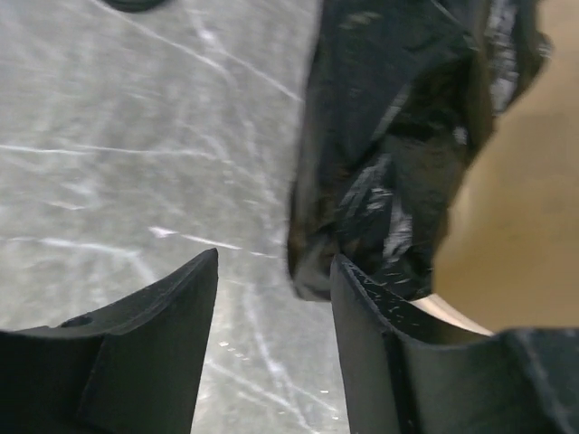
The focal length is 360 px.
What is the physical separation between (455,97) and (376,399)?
12.5cm

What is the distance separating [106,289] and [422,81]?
0.36 m

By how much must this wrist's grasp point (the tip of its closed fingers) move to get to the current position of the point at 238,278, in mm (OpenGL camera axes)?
(-48, -47, -234)

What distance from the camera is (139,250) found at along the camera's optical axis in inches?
14.94

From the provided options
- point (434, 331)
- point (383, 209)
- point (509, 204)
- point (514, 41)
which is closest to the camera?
point (434, 331)

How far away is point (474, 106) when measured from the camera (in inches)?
5.99

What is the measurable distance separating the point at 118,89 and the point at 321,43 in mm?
325

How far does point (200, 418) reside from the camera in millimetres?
365

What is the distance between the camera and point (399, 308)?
3.48 inches

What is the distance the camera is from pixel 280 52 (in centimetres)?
41.5

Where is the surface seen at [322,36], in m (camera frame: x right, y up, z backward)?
(0.015, 0.081, -0.156)

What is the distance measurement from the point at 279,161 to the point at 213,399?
26.4 centimetres

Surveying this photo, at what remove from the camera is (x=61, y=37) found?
0.40 meters

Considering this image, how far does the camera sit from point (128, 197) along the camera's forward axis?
385 mm

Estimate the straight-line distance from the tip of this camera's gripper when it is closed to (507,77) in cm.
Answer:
14.4

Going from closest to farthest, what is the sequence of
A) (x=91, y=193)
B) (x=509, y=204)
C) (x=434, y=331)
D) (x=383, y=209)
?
(x=434, y=331) → (x=383, y=209) → (x=509, y=204) → (x=91, y=193)

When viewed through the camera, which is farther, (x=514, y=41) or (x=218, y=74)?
(x=218, y=74)

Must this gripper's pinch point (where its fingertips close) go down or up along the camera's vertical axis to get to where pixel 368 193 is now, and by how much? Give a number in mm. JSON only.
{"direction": "up", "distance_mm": 28}

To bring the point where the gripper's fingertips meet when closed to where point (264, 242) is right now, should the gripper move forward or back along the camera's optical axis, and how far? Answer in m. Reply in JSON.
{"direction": "forward", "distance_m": 0.240}

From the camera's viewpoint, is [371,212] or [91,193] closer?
[371,212]

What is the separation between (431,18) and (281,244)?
0.923 ft

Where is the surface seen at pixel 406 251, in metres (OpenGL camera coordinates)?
(0.048, -0.013, -0.143)

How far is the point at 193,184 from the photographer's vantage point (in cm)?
39.1

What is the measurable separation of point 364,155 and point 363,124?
0.48 inches

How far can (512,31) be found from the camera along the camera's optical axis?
0.16 meters

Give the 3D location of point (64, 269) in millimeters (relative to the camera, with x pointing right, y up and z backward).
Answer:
(-237, -54, -372)

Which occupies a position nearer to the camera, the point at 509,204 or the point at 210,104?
the point at 509,204
